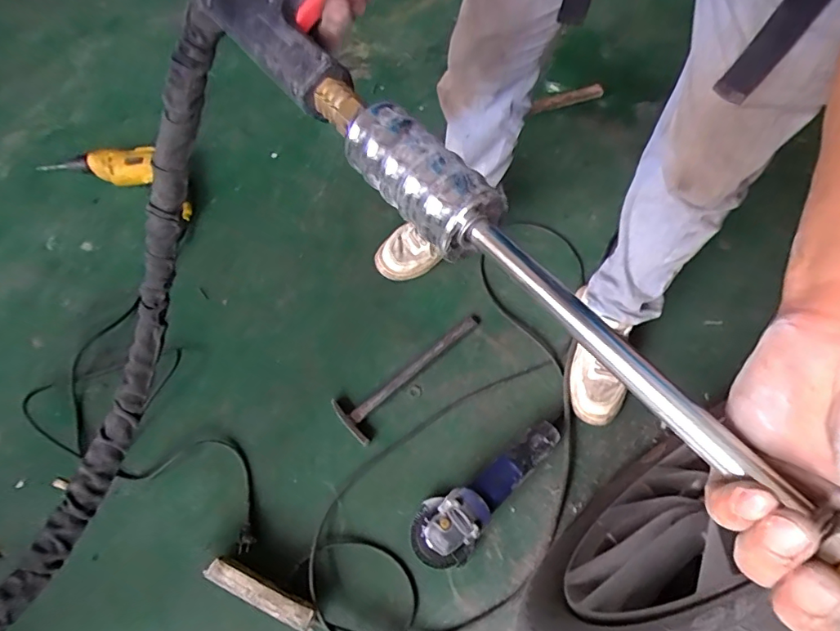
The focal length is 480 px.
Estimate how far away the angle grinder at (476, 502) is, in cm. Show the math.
Opposite edges: (547, 420), (433, 568)
Physical size across the line of sight ≈ 29.7 cm
Size in pixels = √((547 − 433)² + (568 − 420)²) = 187 px
Depth = focal length × physical size / size in pixels = 480 × 29.7 / 187 = 76.2 cm
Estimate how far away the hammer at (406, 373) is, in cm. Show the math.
Opposite edges: (475, 315), (358, 441)
Physical size across the line of sight ≈ 31.1 cm
Size in pixels = √((475 − 358)² + (441 − 315)²) = 172 px
Depth = focal length × physical size / size in pixels = 480 × 31.1 / 172 = 86.8 cm
